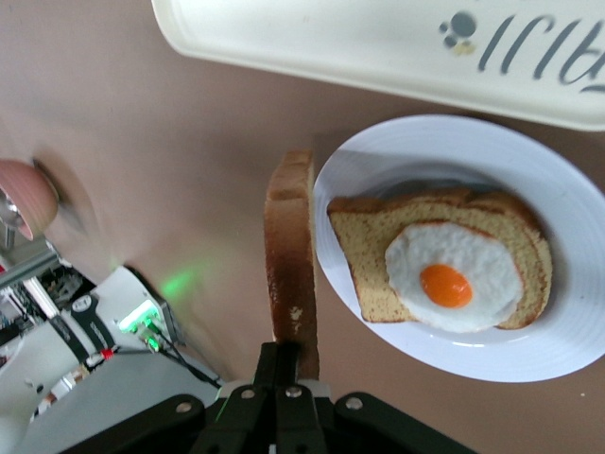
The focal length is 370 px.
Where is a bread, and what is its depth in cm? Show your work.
Location: (288, 205)
Endpoints: (265, 265), (313, 264)
Size in pixels = sqrt((313 - 265)**2 + (265 - 264)**2) = 48 px
Real size ~ 1.9 cm
Depth = focal length * real size / size in pixels = 370 * 1.9 / 48 = 14.6 cm
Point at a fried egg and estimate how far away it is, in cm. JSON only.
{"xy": [455, 276], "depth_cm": 23.7}
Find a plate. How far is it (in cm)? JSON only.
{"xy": [400, 155], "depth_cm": 23.9}
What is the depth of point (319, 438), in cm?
8.8
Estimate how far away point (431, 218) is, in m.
0.238
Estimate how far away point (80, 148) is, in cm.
63.9
